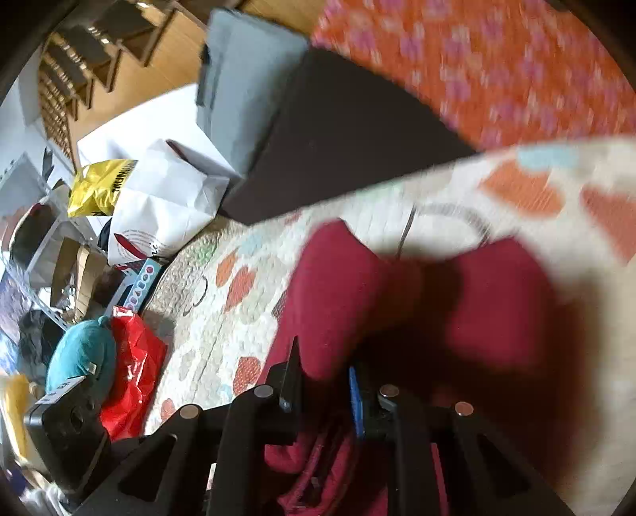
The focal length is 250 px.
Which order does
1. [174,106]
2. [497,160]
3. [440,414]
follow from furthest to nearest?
[174,106] → [497,160] → [440,414]

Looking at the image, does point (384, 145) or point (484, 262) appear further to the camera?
point (384, 145)

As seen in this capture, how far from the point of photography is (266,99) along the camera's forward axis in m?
0.33

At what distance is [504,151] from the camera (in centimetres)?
22.0

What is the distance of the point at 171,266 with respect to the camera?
2.168 feet

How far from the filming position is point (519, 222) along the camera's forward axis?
16.6 cm

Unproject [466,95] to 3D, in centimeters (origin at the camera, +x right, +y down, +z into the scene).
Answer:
(18.3, -23.2, 19.6)

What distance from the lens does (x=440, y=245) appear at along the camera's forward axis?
0.706 ft

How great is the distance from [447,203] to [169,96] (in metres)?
0.78

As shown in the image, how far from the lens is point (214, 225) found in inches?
27.07

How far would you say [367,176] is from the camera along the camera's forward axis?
0.37m

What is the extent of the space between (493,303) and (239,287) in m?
0.41

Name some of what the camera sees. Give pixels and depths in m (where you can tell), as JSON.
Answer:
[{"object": "teal plush", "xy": [80, 357]}, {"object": "yellow bag", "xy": [99, 186]}, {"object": "red bag", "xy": [132, 368], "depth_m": 0.443}]

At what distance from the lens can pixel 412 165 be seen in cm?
31.8

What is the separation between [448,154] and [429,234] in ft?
0.52

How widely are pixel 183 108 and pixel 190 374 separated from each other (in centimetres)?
69.6

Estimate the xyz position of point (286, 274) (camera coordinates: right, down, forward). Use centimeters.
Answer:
(-5.0, -1.0, 36.4)

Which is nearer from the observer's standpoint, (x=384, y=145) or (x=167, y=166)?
(x=384, y=145)
